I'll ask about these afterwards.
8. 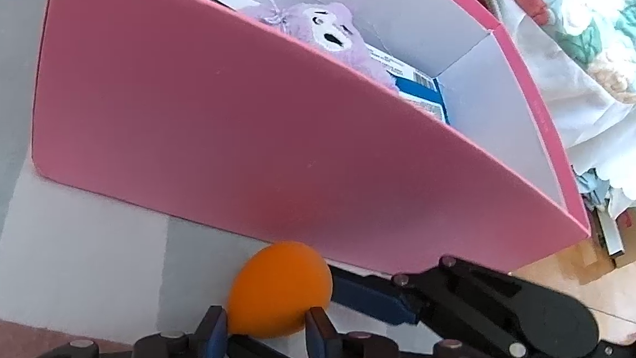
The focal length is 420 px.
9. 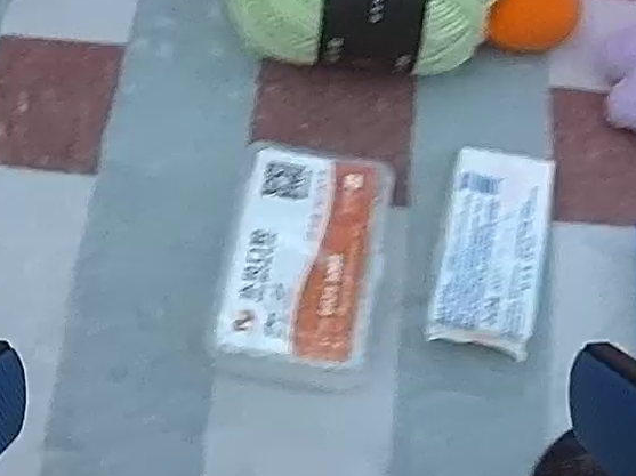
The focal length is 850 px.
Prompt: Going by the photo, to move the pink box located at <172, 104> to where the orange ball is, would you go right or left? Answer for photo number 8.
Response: Right.

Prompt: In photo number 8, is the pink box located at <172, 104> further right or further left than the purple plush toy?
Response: Left.

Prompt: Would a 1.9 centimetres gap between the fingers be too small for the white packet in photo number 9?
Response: Yes.

